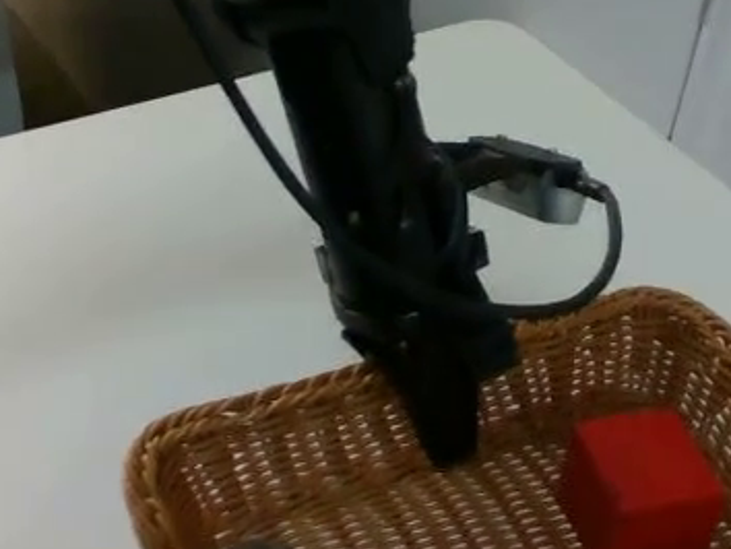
Camera distance of the basket at (151, 479), in cm? Answer: 55.9
Compare the depth of the spot at pixel (350, 430) and the spot at pixel (711, 7); which is closer to the camera? Answer: spot at pixel (350, 430)
Find the distance between the spot at pixel (686, 370) and the basket at (151, 479). Use cm. Answer: 29.1
Is the cube at (643, 492) or is the spot at pixel (193, 306) the farther one from the camera? Answer: spot at pixel (193, 306)
Work out how far the cube at (643, 492) is from the spot at pixel (364, 494). Use cm. Answer: 13.8
Give the depth of the spot at pixel (686, 370) relative to the camera. Use cm. Answer: 67.0
The spot at pixel (193, 306) from the spot at pixel (696, 85), distance, in cm? Answer: 41.2
Estimate how far the spot at pixel (100, 50) lies from the spot at pixel (711, 7) in the physical scene. Use cm. Answer: 144.7
